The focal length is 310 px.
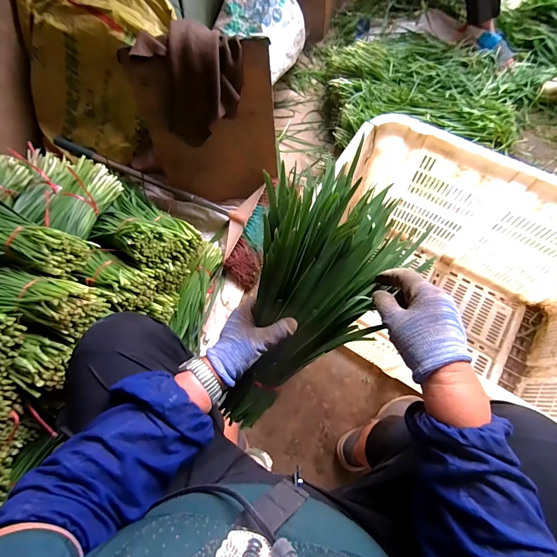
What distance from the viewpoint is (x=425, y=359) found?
31.4cm

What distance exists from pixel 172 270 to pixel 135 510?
1.657 feet

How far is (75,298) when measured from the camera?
1.740ft

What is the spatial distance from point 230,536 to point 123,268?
565mm

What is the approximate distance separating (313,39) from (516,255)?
1.223 meters

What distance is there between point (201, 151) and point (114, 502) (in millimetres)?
865

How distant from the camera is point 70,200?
2.278 ft

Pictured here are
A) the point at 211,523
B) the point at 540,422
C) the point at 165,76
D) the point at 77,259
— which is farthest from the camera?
the point at 165,76

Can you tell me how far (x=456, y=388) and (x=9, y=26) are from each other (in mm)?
1472

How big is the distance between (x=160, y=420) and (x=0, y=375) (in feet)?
1.119

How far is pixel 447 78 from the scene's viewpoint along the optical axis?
110.7 cm

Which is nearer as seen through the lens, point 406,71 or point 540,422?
point 540,422

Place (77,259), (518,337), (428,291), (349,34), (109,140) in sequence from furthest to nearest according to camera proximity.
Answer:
(349,34) > (109,140) > (518,337) > (77,259) > (428,291)

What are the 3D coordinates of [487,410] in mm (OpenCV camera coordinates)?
(204, 129, 305)

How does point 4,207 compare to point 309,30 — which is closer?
point 4,207

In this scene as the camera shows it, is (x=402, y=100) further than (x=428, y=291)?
Yes

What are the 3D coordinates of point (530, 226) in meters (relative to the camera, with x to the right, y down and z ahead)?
(0.591, -0.122, 0.733)

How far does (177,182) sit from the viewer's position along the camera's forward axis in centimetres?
99.6

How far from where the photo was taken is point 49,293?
50.9 cm

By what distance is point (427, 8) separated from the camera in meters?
1.174

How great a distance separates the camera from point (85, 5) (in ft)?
2.774

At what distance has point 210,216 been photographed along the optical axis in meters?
1.024

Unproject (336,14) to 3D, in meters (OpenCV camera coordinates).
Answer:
(0.268, -1.219, 1.444)
